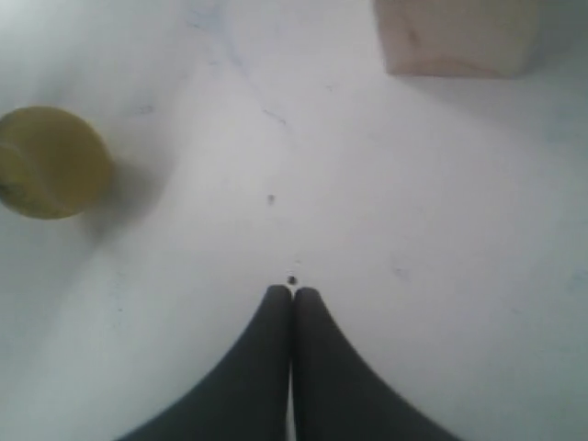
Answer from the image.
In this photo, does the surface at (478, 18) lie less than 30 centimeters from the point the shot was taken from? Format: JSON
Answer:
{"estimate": true}
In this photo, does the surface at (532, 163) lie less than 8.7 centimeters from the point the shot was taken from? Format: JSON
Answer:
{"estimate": false}
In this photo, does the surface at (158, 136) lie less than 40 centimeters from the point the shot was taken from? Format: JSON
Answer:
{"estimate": true}
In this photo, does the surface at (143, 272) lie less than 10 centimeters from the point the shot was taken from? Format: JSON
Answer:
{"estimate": false}
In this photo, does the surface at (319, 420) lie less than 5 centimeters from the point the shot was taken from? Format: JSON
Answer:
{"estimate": false}
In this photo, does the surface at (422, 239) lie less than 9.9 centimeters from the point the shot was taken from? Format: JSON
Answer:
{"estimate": false}
